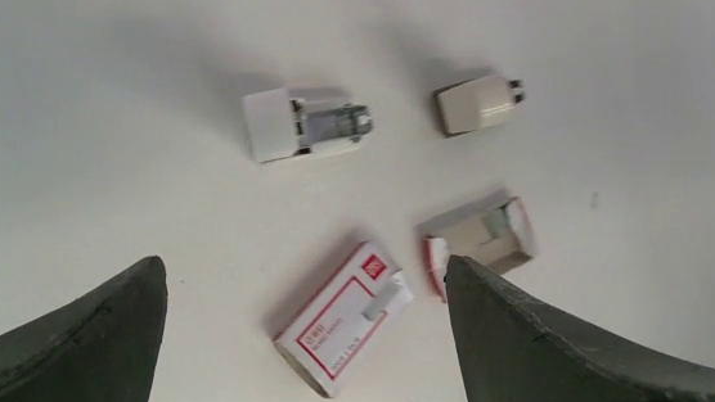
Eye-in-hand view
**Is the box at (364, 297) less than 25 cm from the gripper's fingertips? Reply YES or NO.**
YES.

